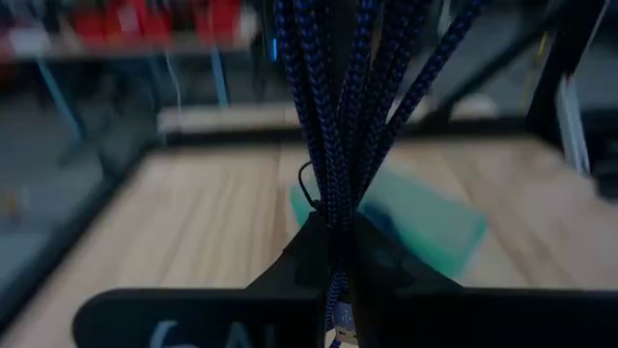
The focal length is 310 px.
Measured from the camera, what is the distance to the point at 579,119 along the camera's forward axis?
1.680ft

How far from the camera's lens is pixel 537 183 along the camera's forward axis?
1.542 feet

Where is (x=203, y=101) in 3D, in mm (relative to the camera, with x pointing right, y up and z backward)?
(-1100, 760, -3178)

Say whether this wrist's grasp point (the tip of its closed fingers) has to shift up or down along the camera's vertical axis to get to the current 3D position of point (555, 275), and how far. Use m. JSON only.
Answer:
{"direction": "down", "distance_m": 0.088}

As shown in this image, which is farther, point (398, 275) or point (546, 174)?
point (546, 174)

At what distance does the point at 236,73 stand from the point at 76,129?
1.616 meters

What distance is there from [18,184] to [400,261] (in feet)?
9.701

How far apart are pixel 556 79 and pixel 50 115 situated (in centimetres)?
416.9

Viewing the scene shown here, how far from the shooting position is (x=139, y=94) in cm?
327.9

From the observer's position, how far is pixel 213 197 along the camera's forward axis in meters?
0.472

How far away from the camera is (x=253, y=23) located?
7.081ft

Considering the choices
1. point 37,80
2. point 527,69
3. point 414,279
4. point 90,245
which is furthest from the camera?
point 37,80

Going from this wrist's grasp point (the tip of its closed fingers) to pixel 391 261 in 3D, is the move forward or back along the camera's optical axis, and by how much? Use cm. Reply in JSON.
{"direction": "back", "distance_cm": 3.9}

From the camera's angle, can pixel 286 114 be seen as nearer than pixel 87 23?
Yes

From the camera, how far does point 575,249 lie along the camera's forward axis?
35.9cm

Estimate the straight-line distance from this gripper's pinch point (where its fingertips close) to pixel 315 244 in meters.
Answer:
0.032

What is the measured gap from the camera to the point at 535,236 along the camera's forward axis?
1.248 ft

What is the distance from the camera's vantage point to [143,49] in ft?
6.251

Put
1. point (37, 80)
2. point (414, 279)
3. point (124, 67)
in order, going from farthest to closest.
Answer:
point (37, 80)
point (124, 67)
point (414, 279)

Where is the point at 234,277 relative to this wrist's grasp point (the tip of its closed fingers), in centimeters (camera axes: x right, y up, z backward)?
(-9.6, -9.3, -23.7)

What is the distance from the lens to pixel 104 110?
3.267 m

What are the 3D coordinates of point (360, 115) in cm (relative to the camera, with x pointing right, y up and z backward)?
(1.3, 1.6, -8.0)

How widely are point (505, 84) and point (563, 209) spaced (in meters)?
0.290

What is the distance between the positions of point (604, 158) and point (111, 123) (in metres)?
3.486

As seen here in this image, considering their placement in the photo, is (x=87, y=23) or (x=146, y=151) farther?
(x=87, y=23)

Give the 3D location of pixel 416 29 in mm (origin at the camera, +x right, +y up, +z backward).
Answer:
(23, 32, -68)

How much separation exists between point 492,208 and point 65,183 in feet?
8.634
